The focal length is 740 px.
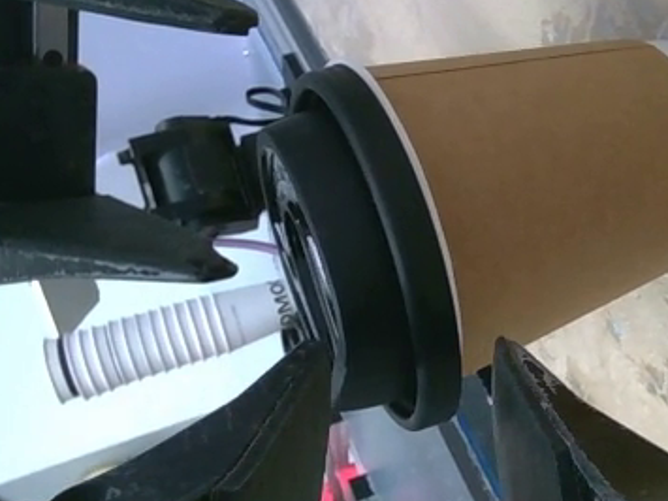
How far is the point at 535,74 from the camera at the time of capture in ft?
0.546

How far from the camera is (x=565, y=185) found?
153 millimetres

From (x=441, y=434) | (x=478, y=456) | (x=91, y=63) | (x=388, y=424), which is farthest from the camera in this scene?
(x=91, y=63)

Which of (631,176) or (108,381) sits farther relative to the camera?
(108,381)

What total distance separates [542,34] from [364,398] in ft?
0.512

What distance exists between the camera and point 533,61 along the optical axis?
173 millimetres

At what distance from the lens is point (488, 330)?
154mm

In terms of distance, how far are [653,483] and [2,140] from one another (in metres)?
0.210

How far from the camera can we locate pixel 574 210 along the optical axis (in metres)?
0.154

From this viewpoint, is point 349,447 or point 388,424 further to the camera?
point 349,447

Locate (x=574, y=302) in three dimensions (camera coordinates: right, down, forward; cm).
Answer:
(5.5, 1.2, 16.5)

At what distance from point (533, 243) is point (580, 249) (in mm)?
14

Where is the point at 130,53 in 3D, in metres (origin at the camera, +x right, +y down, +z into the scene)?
(-0.218, -0.213, 0.835)

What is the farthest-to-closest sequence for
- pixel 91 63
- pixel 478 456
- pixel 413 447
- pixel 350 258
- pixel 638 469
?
pixel 91 63
pixel 413 447
pixel 478 456
pixel 350 258
pixel 638 469

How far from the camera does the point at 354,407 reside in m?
0.172

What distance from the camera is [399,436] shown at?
667 millimetres

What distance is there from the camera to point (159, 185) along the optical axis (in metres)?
0.549

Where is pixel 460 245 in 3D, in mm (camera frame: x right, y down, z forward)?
(25, -1, 144)

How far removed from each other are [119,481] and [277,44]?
0.652 metres

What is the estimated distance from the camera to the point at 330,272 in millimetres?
150

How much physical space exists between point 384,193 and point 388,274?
16mm

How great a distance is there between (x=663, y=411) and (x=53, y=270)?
201mm

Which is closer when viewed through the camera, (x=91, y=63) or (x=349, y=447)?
(x=91, y=63)
